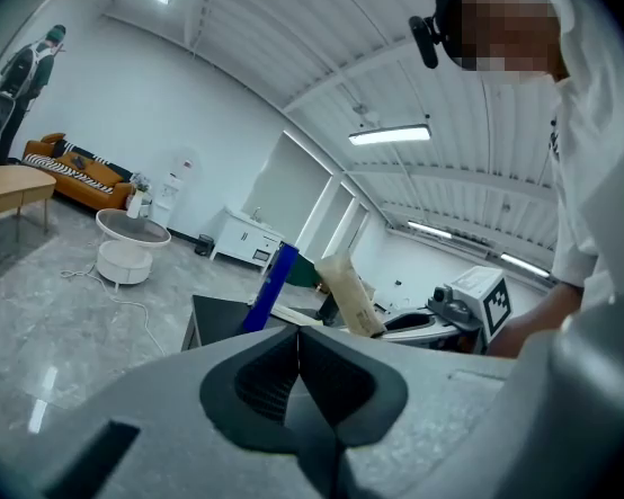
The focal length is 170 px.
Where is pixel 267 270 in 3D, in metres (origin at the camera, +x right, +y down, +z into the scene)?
(-0.885, 0.433, 3.313)

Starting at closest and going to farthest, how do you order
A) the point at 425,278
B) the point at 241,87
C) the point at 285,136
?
the point at 241,87, the point at 285,136, the point at 425,278

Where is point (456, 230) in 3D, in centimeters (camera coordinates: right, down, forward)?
(377.5, -45.7, 373.5)

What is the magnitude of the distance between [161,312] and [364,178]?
453.5cm

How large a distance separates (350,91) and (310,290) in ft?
11.462

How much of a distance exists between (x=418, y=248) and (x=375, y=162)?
321.4cm

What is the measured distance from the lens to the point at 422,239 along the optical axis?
4.813 metres

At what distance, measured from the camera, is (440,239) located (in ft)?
14.571

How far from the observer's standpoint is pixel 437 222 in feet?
11.843

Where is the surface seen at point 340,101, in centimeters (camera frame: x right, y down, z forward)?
(45.5, -212.6, 197.5)

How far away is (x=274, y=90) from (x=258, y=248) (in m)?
2.740

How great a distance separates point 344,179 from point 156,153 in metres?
3.923

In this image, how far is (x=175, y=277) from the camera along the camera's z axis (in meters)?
1.426

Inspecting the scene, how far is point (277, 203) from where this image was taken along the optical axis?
3.286 metres

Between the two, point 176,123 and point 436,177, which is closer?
point 176,123

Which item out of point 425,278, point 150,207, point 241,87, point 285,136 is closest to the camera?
point 150,207

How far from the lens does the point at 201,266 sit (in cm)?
198.0

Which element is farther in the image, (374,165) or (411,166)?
(374,165)

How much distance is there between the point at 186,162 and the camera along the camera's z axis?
5.987 feet

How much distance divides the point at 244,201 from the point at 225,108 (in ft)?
5.329

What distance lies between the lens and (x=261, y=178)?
9.507 ft

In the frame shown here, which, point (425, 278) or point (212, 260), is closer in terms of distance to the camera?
point (212, 260)

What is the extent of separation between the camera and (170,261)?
5.289ft
